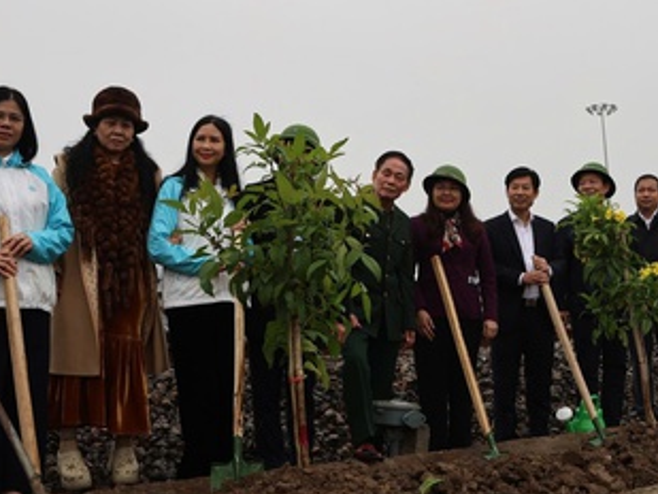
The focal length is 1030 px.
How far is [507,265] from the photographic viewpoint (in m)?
6.75

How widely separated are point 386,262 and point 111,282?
61.1 inches

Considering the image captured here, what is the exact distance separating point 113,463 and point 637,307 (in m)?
3.31

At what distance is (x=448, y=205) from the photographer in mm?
6266

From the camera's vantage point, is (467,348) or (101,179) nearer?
(101,179)

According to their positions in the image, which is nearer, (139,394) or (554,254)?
(139,394)

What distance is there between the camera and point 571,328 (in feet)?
24.1

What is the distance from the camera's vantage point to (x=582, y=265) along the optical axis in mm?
7170

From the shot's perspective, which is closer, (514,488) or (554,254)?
(514,488)

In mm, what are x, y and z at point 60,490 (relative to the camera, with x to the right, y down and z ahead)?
(-1232, 1127, 5028)

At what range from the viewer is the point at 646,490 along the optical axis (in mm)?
4175

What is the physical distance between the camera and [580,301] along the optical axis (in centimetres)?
700

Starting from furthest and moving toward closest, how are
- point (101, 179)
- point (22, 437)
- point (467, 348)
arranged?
point (467, 348) > point (101, 179) > point (22, 437)

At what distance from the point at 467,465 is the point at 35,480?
6.24 ft

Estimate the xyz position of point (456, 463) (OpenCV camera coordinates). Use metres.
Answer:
(0.60, 1.01, 4.85)

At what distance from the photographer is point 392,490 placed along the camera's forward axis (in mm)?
4244

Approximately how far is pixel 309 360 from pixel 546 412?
250cm

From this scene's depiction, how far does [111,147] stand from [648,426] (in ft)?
11.1

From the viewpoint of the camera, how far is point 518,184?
6.96 metres

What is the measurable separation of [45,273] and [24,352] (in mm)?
407

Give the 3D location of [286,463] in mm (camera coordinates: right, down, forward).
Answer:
(-201, 1061, 5200)

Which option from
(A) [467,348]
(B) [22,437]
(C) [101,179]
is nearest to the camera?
(B) [22,437]

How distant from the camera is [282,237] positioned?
454cm
